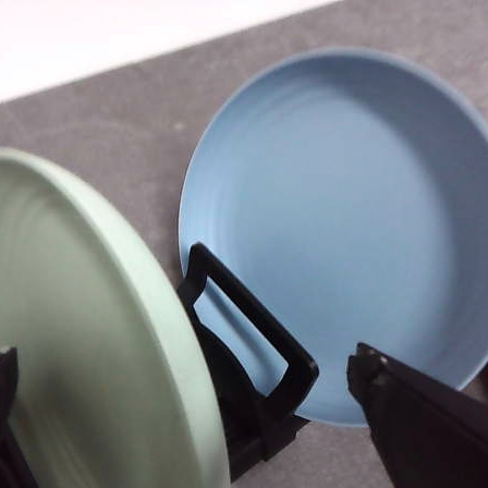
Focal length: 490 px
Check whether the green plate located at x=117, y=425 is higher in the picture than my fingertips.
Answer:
No
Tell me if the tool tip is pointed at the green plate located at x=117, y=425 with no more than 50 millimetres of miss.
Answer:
No
